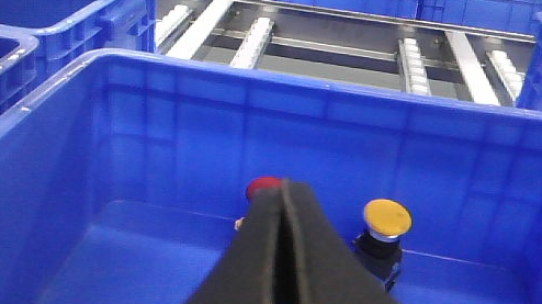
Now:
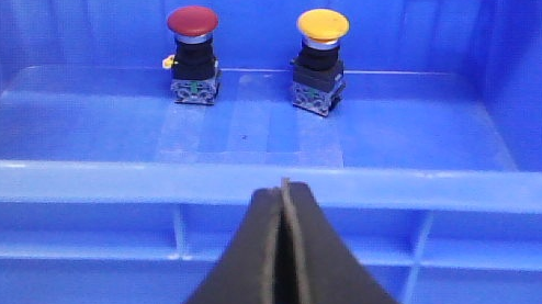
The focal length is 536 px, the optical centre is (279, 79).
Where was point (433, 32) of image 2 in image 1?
[490, 229]
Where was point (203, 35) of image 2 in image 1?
hidden
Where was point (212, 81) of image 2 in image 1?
hidden
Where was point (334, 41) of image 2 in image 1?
[395, 235]
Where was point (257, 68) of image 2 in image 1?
hidden
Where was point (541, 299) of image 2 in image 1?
out of view
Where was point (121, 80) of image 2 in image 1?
[193, 227]
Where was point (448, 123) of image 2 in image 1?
out of view
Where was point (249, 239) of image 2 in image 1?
on the gripper
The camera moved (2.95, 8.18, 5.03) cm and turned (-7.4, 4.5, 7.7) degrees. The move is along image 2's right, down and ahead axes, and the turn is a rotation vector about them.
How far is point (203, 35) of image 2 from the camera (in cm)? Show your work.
Match in image 1: hidden, so can't triangulate
Depth by eye ≈ 39.0 cm
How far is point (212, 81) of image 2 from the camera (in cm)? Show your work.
Match in image 1: hidden, so can't triangulate
Depth by eye ≈ 41.5 cm
